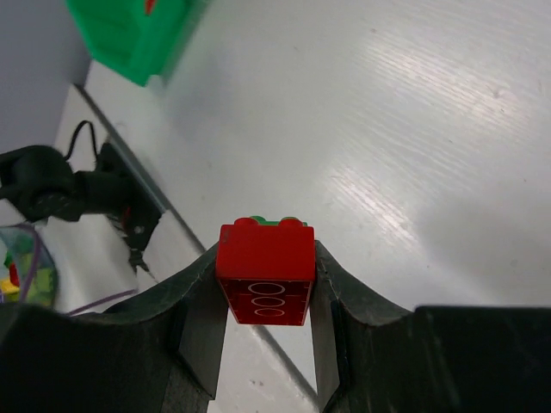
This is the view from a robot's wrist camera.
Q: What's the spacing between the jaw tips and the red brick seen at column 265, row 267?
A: 0.040 m.
